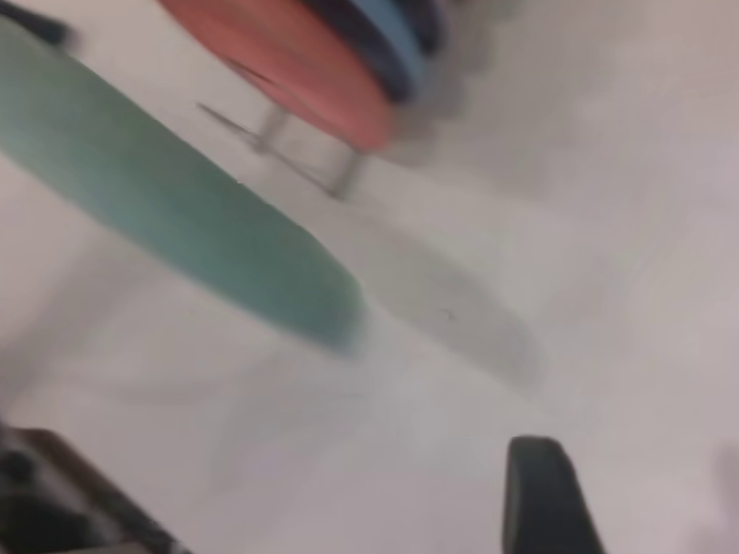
Query: Depth estimate for the point at <389, 431>, please.
Result: 541 mm.
Query: Find the distance between the point at <707, 354> and the camera.
Result: 476 mm.
Query: How much distance lies between the point at <536, 48> and the point at <556, 73>, point to point?
Result: 25 mm.
